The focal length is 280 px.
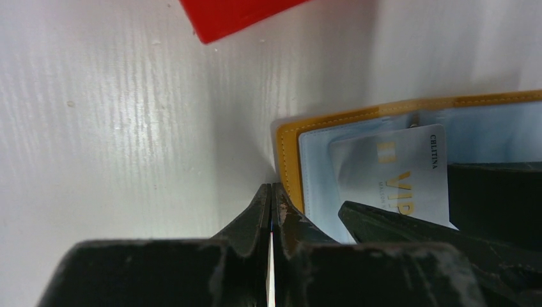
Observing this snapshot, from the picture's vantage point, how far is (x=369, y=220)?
0.12 metres

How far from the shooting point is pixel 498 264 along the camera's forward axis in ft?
0.24

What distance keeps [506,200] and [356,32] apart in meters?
0.10

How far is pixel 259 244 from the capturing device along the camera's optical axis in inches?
2.86

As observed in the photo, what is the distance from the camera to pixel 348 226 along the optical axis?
0.14 metres

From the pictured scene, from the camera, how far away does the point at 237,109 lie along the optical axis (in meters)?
0.13

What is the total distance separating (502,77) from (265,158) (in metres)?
0.14

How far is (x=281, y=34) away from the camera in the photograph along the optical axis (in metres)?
0.12

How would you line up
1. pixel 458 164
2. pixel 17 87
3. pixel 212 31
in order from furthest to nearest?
1. pixel 458 164
2. pixel 17 87
3. pixel 212 31

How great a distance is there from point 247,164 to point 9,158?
4.14 inches

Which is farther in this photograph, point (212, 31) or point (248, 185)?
point (248, 185)

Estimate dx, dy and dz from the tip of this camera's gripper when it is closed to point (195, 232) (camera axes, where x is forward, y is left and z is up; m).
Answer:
(0.001, 0.042, -0.024)

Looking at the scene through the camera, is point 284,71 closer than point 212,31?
No

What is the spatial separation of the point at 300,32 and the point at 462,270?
11.8 cm

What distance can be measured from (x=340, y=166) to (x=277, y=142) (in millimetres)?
35

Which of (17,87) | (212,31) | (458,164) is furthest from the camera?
(458,164)

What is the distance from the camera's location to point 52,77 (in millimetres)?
113

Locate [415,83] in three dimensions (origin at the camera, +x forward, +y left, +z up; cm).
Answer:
(14.6, -7.4, 3.8)

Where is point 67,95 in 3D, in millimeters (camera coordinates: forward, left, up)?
(117, 89, 25)

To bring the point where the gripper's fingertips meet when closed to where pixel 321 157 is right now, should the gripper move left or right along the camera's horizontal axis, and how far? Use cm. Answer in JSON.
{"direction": "right", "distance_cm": 2.6}

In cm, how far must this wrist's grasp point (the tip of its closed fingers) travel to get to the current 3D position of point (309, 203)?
2.2

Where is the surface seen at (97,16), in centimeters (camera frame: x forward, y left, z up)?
(10.9, 7.1, 5.5)

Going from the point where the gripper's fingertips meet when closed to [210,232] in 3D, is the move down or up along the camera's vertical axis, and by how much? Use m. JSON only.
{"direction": "down", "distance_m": 0.024}

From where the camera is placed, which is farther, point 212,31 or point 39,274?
point 39,274

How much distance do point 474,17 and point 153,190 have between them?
185 millimetres

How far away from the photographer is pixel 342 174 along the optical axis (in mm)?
143

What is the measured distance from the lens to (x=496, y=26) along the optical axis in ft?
0.47
